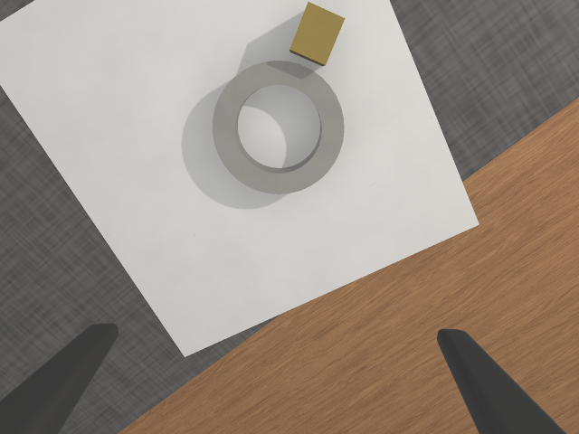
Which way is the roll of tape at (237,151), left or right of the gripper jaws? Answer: Left.
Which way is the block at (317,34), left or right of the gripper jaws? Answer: Right.
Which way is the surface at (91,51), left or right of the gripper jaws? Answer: Left.
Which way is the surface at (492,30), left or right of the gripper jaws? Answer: Right.
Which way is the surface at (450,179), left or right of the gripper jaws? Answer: Right.
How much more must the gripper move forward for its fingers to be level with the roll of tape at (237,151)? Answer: Approximately 29.4 cm.
